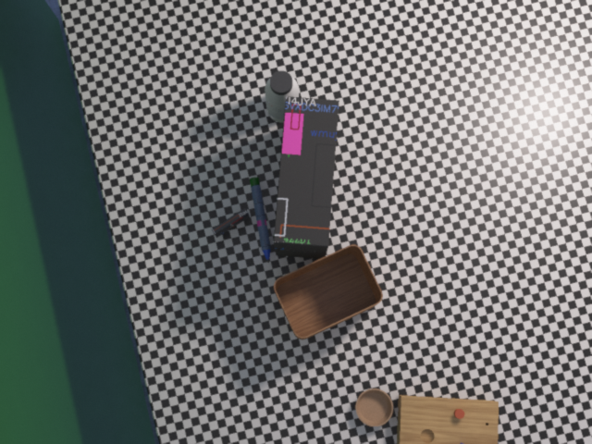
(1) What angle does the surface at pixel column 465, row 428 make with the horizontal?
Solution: 0°
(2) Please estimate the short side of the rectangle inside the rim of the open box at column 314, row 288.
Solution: 0.082 meters
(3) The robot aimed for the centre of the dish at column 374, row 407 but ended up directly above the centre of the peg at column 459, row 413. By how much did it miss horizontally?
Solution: 0.111 meters
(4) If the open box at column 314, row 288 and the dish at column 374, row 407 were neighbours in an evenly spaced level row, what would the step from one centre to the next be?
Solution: 0.165 meters
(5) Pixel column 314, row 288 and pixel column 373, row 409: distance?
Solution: 0.184 meters
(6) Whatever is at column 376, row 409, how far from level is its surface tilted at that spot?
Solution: 0°
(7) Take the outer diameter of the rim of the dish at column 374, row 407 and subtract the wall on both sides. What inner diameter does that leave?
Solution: 0.047 meters
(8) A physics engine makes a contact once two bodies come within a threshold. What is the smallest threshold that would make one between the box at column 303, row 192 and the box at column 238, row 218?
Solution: 0.041 meters
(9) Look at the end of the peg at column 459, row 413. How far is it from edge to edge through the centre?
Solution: 0.013 meters
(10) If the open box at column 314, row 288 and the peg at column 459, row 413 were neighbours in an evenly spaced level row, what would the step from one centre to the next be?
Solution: 0.237 meters
